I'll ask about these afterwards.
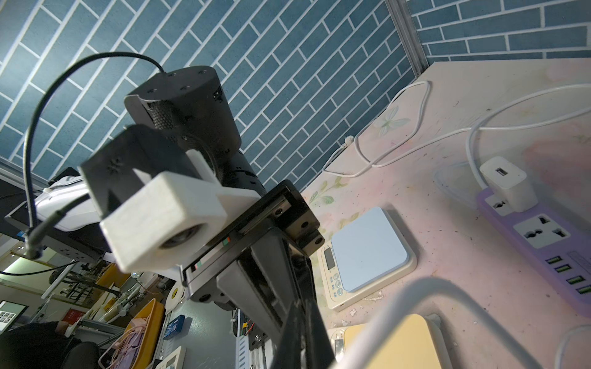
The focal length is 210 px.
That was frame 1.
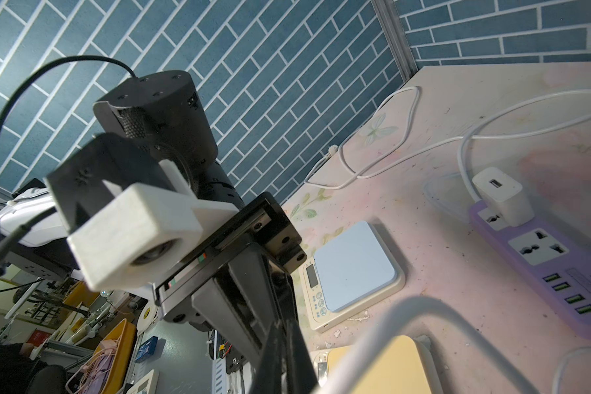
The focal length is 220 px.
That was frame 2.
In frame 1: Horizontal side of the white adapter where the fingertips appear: left
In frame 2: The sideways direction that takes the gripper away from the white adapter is left.
